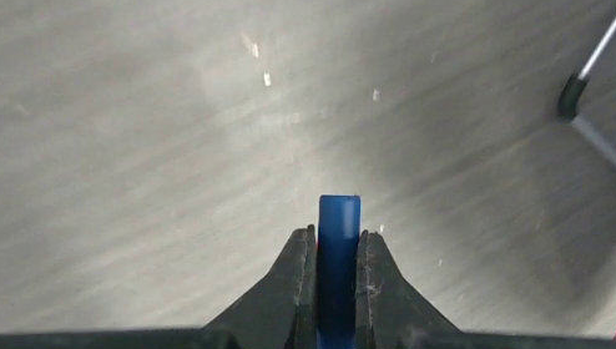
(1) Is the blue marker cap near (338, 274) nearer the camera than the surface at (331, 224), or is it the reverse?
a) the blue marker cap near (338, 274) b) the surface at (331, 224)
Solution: a
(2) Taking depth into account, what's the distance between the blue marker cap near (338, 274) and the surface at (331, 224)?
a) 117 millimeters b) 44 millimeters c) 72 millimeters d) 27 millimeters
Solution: d
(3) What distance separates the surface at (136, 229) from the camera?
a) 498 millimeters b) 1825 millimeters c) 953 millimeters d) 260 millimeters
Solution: d
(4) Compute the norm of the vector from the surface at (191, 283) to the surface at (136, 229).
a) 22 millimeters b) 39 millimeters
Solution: b
